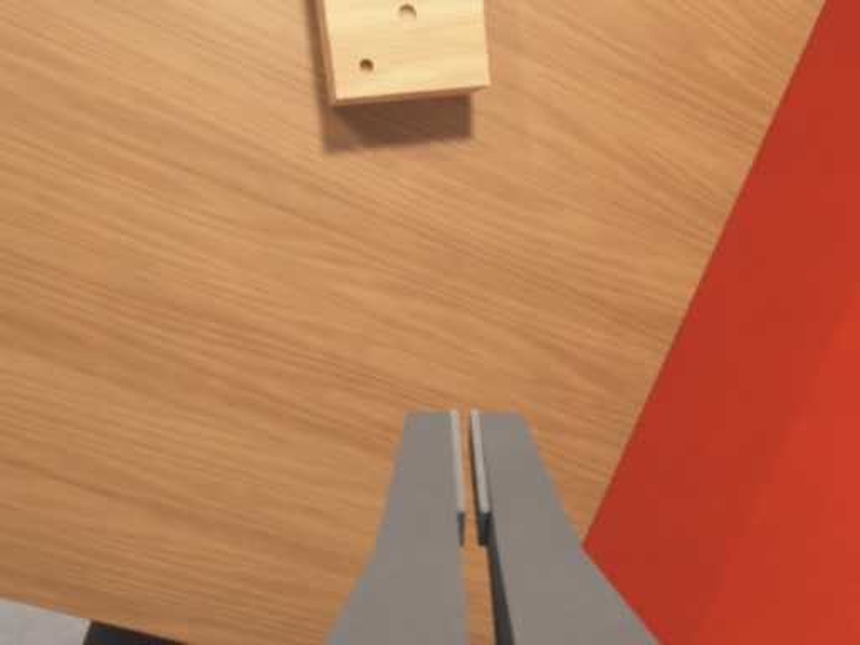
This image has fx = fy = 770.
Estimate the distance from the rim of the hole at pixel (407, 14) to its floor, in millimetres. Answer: about 4 millimetres
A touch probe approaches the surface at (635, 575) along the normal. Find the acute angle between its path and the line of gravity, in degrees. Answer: about 90°
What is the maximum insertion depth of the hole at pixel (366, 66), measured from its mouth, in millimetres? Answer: about 6 millimetres
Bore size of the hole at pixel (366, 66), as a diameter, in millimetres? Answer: about 8 millimetres
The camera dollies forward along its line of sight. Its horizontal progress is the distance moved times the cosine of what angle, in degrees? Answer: about 74°
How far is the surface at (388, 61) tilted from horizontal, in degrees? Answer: about 0°
